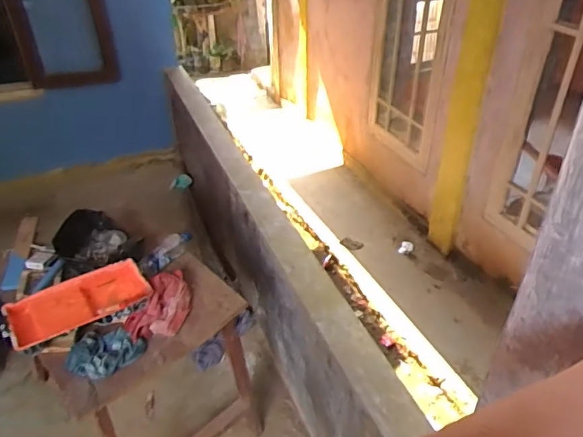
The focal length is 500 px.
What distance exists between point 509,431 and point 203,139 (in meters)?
2.027

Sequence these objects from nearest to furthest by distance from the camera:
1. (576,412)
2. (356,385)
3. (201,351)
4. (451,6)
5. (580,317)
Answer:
1. (576,412)
2. (580,317)
3. (356,385)
4. (201,351)
5. (451,6)

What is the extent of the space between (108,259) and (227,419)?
585mm

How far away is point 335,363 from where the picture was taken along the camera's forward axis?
1.218m

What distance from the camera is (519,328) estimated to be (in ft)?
1.492

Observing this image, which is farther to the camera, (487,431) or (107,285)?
(107,285)

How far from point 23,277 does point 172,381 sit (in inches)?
25.99

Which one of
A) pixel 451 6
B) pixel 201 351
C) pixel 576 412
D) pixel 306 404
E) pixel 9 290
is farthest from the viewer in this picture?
pixel 451 6

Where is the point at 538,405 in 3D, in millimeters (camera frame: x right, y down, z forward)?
(161, 122, 318)

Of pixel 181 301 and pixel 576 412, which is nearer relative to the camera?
pixel 576 412

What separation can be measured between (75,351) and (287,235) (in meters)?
0.687

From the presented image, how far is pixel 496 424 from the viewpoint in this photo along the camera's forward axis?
318mm

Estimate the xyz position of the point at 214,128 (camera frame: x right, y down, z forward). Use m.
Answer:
(-0.348, -0.406, 2.249)

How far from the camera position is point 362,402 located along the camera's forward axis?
3.681ft

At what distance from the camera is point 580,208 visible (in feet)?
1.195

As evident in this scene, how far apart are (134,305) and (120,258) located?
16.8 centimetres

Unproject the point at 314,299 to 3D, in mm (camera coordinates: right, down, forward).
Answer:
(60, 212, 1304)

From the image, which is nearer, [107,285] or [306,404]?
[107,285]

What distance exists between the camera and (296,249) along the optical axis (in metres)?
1.503

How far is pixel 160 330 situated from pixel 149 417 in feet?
1.722

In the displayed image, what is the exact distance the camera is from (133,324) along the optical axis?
4.091 feet

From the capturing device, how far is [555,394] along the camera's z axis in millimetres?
319

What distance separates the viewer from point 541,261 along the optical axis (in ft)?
1.357
